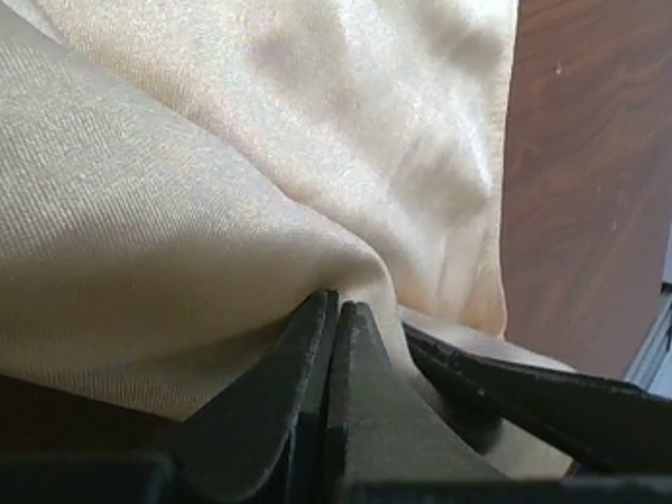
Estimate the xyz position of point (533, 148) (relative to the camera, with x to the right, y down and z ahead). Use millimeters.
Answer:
(82, -43, 308)

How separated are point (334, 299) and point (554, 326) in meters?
0.283

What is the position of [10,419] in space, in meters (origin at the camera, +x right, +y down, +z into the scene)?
(-0.052, 0.027, 0.126)

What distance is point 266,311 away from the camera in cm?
14.0

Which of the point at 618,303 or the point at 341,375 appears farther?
the point at 618,303

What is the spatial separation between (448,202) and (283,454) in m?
0.162

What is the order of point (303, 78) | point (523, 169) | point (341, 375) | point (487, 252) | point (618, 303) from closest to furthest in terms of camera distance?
point (341, 375) → point (303, 78) → point (487, 252) → point (523, 169) → point (618, 303)

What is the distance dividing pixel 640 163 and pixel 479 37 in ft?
1.045

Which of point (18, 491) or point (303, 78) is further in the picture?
point (303, 78)

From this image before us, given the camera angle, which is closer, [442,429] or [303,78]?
[442,429]

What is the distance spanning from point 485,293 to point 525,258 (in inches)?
2.95

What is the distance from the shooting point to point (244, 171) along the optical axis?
135 mm

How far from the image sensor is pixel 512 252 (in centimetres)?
31.4

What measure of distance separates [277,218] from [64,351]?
1.63 inches

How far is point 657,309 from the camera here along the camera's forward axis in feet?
2.311

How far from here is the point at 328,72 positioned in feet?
0.556

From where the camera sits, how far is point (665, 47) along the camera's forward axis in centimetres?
49.2

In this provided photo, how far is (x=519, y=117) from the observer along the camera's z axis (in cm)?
28.7

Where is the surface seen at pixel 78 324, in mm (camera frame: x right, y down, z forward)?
(-40, 11, 120)

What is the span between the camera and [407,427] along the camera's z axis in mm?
86

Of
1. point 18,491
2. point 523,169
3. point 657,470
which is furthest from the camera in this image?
point 523,169

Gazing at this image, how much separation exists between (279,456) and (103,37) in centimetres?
7.5

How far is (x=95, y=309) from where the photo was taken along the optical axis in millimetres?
119
